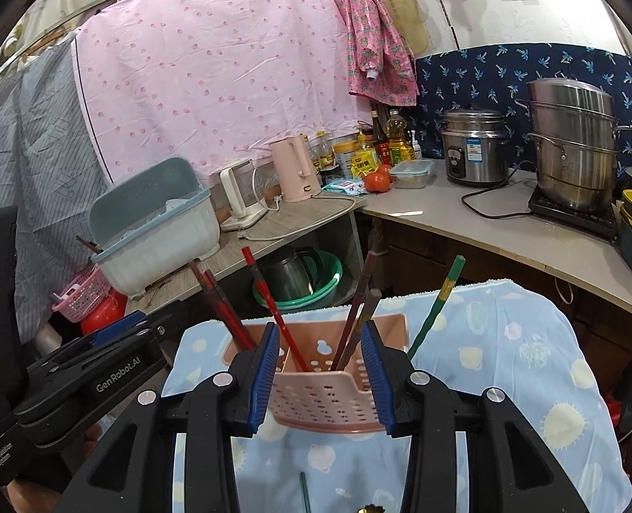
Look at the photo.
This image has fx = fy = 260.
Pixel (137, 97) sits 62.3 centimetres from the camera.
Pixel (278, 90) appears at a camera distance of 91.4 centimetres.
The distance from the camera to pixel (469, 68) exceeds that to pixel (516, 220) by 17.9 centimetres.
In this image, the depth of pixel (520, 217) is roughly 52.8 centimetres.
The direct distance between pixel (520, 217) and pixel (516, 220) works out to 2.9 centimetres.
